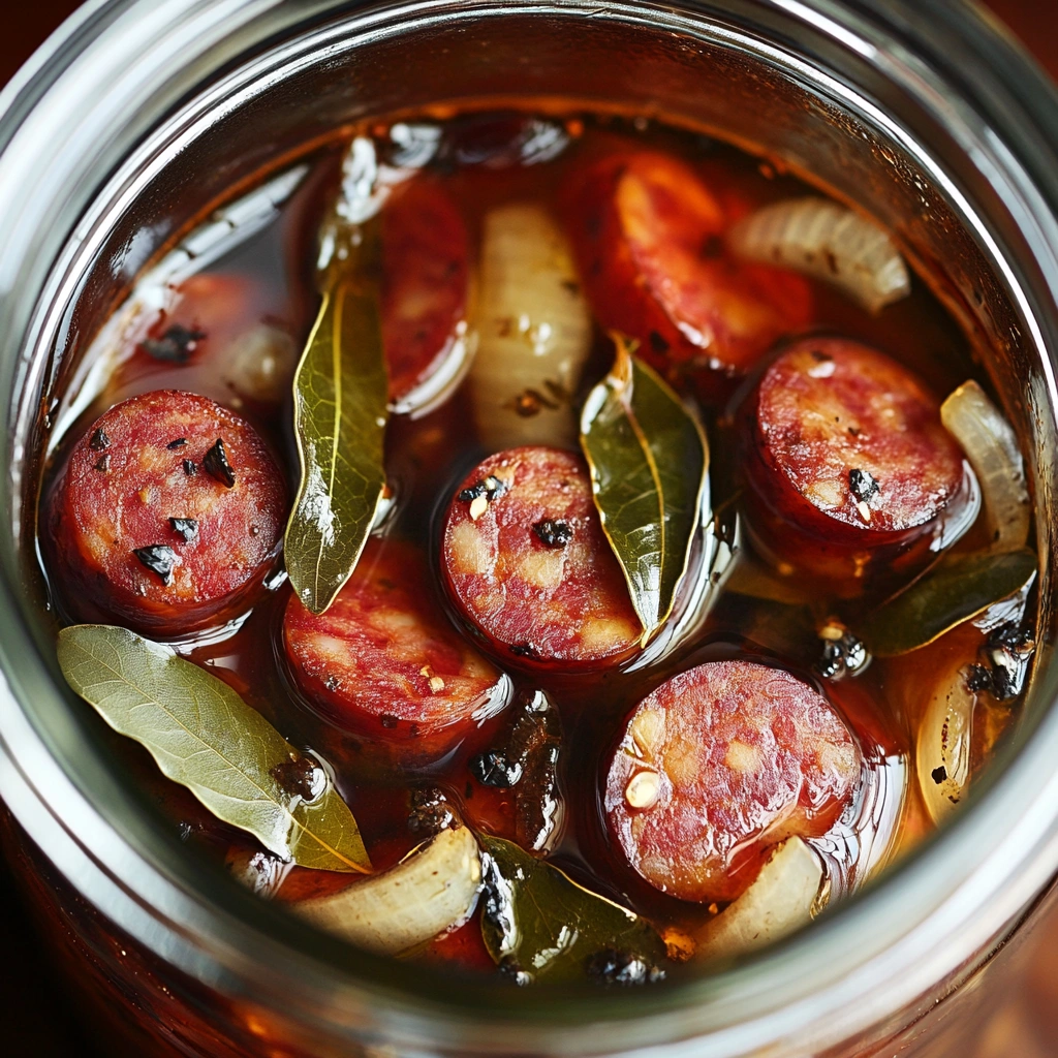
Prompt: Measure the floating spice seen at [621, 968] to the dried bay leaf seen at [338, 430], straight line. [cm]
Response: 6.0 centimeters

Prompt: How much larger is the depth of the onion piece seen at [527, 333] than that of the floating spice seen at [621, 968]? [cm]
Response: 3.1 centimeters

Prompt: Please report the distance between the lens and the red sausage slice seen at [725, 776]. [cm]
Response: 17.1 centimeters

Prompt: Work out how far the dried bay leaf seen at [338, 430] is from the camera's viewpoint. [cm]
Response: 18.2 centimeters

